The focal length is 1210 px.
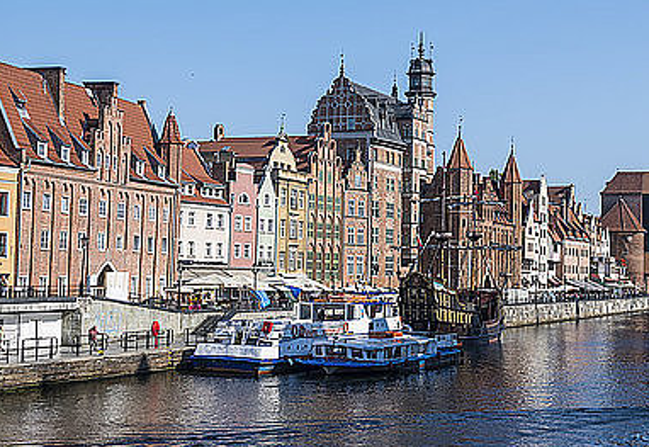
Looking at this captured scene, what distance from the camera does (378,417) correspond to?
64.8m

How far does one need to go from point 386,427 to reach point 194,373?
22.1 metres

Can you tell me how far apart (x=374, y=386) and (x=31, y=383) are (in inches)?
887

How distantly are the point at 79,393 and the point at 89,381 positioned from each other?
14.0 ft

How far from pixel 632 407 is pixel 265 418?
2278 cm

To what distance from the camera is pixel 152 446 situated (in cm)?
5393

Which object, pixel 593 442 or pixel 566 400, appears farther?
pixel 566 400

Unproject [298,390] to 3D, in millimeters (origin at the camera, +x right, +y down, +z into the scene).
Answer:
(-1610, 10199, 74601)

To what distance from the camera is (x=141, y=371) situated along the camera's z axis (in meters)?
77.4

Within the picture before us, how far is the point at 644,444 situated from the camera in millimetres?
58094

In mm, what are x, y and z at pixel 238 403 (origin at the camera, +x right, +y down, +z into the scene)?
(-4733, 9937, 67250)

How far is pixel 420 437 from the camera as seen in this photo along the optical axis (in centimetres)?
5873

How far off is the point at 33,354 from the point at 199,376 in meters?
10.6

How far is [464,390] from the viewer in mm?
78257

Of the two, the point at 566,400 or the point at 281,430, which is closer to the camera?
the point at 281,430

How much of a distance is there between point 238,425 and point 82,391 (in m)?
12.4

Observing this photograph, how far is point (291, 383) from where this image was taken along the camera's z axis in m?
78.0

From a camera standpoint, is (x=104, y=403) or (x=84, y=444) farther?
(x=104, y=403)

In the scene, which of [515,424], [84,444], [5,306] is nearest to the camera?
[84,444]

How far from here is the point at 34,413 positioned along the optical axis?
60.1 m

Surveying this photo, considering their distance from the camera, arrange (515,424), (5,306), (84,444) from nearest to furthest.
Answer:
(84,444) < (515,424) < (5,306)

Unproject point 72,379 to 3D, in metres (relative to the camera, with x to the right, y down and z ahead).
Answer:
(-14.64, 9.07, 70.77)

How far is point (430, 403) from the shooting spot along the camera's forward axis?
7090 cm
